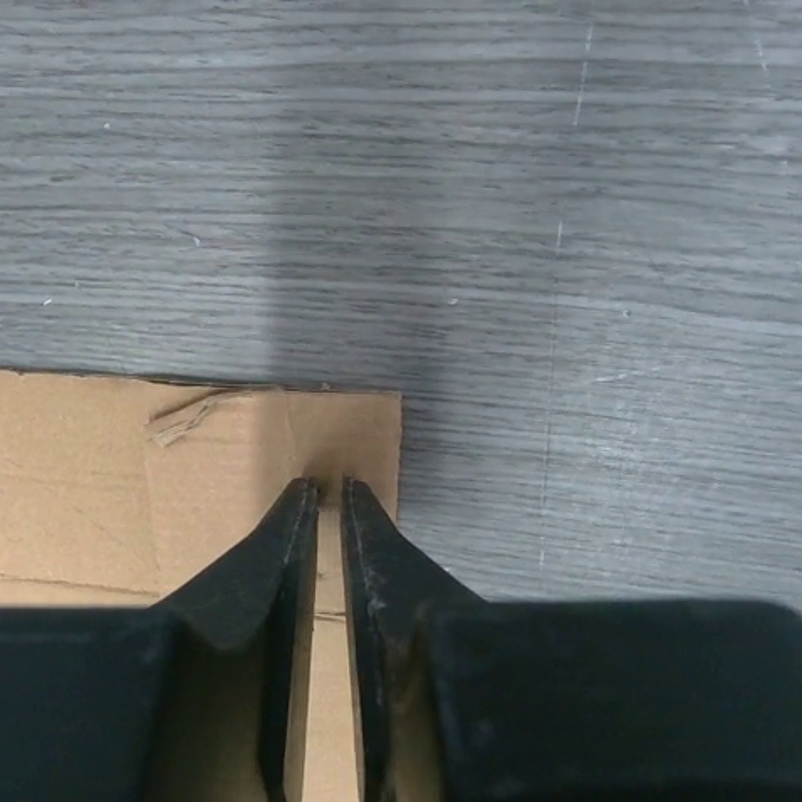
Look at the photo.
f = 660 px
estimated depth of the cardboard at (7, 470)	6.6 in
hand lateral shift for the cardboard at (7, 470)	Left 3.2 in
